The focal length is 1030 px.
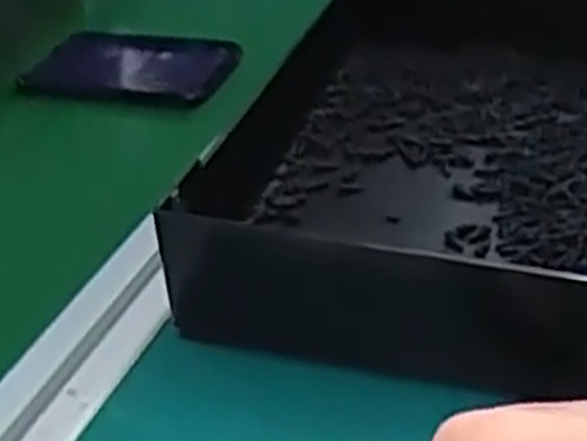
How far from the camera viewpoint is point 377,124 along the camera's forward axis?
50.6cm

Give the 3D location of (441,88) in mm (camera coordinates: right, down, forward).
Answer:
(75, -67, 526)

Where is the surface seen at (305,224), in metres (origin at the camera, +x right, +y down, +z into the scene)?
(0.005, 0.002, 0.439)

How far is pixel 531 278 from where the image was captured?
0.324 meters

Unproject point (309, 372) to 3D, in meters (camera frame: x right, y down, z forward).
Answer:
(0.006, 0.055, 0.375)

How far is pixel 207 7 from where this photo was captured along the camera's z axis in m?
1.676

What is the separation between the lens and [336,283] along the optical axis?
1.152 feet

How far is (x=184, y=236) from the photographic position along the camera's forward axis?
36.5cm

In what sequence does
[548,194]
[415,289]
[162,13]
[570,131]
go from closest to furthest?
1. [415,289]
2. [548,194]
3. [570,131]
4. [162,13]

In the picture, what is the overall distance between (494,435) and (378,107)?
1.195 feet

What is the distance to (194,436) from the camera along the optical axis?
36.7cm

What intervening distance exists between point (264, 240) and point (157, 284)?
5.7 cm

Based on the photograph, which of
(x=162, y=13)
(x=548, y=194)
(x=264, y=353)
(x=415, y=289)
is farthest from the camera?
(x=162, y=13)

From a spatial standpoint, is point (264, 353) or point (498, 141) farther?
point (498, 141)

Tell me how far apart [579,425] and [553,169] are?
291 mm

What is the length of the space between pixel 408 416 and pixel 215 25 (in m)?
1.438

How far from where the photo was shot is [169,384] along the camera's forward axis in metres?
0.379

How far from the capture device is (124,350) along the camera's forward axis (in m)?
0.382

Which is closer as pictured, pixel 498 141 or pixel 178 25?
pixel 498 141

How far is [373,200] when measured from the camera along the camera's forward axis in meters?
0.452

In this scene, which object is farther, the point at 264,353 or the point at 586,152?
the point at 586,152

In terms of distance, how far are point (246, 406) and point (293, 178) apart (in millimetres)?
128

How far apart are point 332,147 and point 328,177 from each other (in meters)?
0.026
